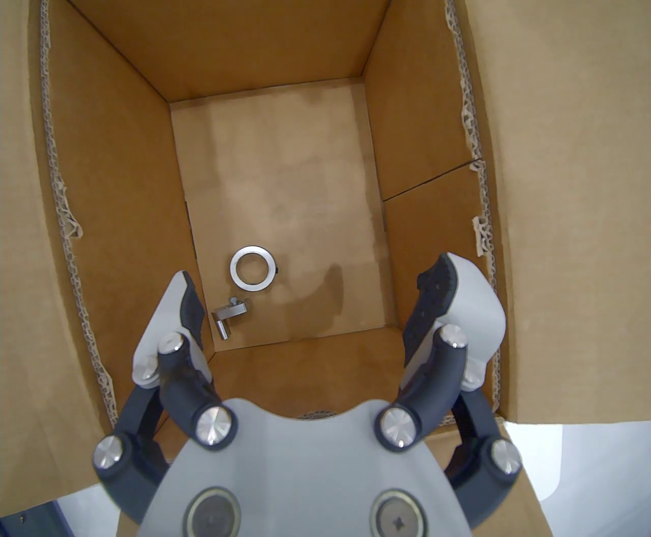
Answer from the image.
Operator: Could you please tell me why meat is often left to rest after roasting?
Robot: Resting helps the meat keep more of its juices when it is cut.
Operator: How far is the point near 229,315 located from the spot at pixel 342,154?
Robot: Somewhere around 8.4 inches.
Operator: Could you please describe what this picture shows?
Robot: A two-fingered robot gripper is positioned over an open cardboard box that holds a couple of small metal parts, one of them ring-shaped.
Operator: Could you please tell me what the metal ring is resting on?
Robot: The metal ring is resting on the bottom of the cardboard box.
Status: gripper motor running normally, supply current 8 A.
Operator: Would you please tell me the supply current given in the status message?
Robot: The supply current is 8 A.
